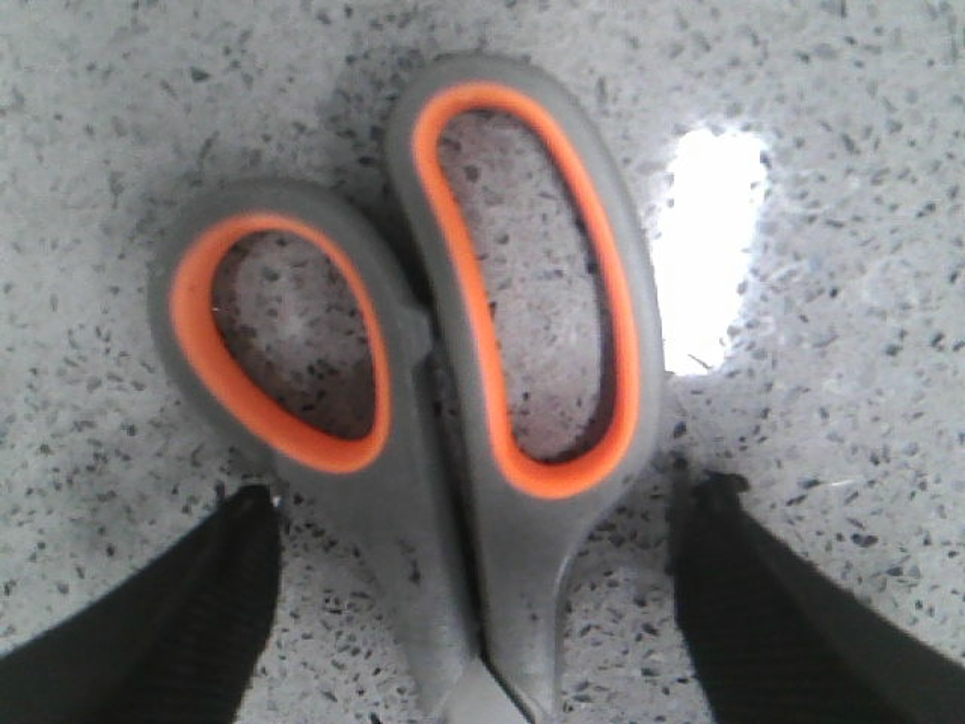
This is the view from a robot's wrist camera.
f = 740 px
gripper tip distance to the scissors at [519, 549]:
6 mm
